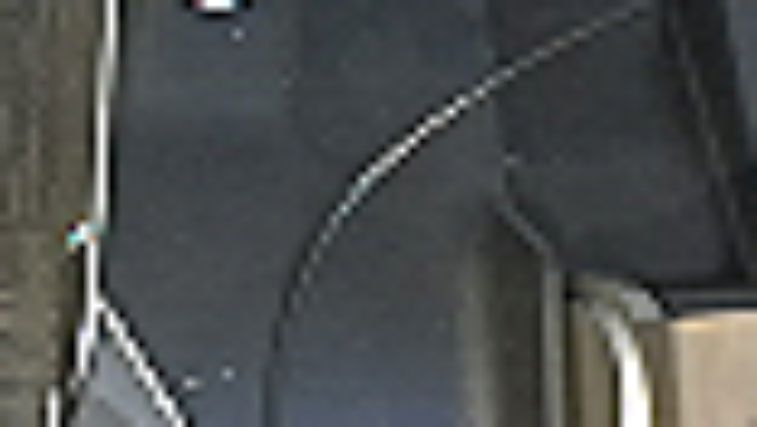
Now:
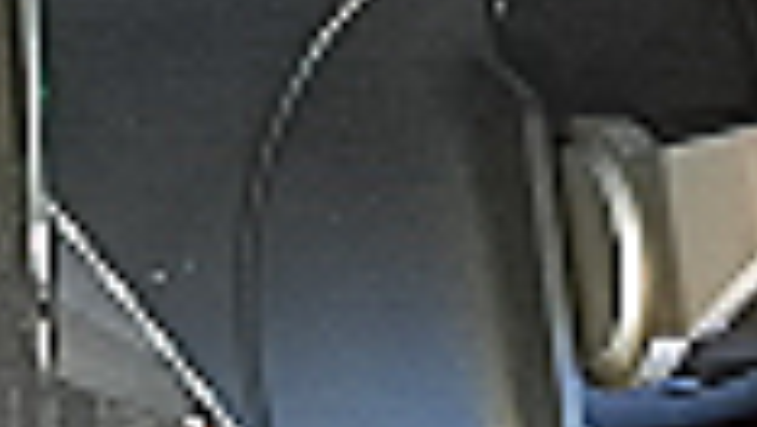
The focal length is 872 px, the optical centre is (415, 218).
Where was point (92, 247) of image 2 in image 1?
[139, 351]
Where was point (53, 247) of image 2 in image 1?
[98, 345]
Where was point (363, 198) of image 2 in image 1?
[387, 327]
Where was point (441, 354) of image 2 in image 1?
out of view
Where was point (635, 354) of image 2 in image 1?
out of view
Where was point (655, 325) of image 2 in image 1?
out of view
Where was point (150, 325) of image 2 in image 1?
out of view
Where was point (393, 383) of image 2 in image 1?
out of view
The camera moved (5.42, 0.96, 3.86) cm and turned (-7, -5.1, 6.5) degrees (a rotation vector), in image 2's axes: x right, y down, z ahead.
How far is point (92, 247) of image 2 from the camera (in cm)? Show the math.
Same point in image 1: (139, 351)
Lens distortion: small
Corrected for the turn = (139, 351) rotated by (7, 5.1, -6.5) degrees = (235, 267)
Parallax in x = 235 - 92 = 143 px
Pixels from centre = 235 - 415 = -180 px
Depth = (focal length * move right - pixels from centre * move ahead) / parallax = (872 * 5.42 - (-180) * 3.86) / 143 = (4726.24 - (-694.8)) / 143 = 5421.04 / 143 = 37.9 cm
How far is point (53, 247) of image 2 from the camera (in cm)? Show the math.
Same point in image 1: (98, 345)
Lens distortion: small
Corrected for the turn = (98, 345) rotated by (7, 5.1, -6.5) degrees = (196, 265)
Parallax in x = 196 - 53 = 143 px
Pixels from centre = 196 - 415 = -219 px
Depth = (focal length * move right - pixels from centre * move ahead) / parallax = (872 * 5.42 - (-219) * 3.86) / 143 = (4726.24 - (-845.34)) / 143 = 5571.58 / 143 = 39.0 cm
